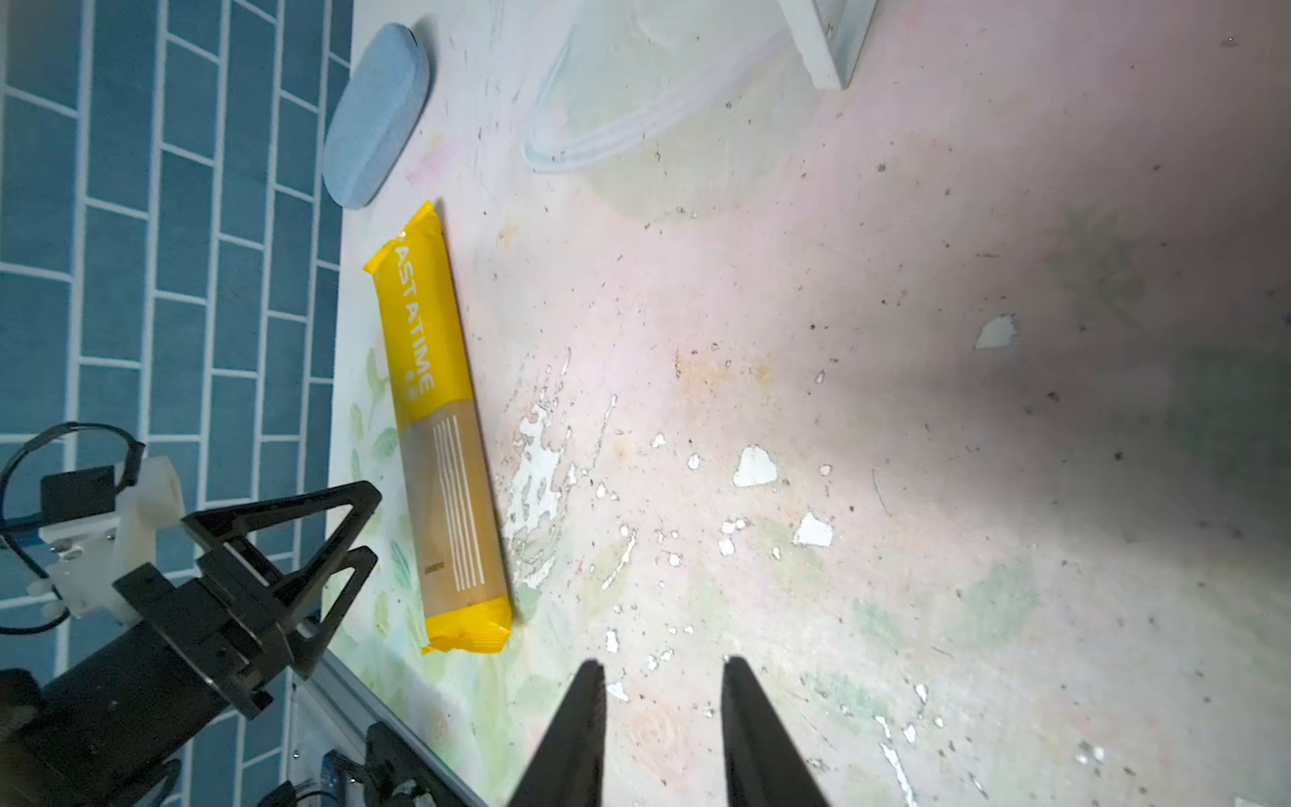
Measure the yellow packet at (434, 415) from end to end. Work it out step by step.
Actual span ≈ 29.5 cm
Edges: (406, 226), (469, 651)
Apparent span = √((469 - 406)² + (651 - 226)²) = 430 px
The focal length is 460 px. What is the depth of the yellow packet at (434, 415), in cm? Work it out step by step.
Distance from the camera = focal length × actual span / apparent span = 460 × 29.5 / 430 = 31.6 cm
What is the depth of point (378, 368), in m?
0.424
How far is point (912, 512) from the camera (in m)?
0.172
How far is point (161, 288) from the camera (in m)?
0.417
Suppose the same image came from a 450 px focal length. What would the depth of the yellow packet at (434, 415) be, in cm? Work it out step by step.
Distance from the camera = focal length × actual span / apparent span = 450 × 29.5 / 430 = 30.9 cm
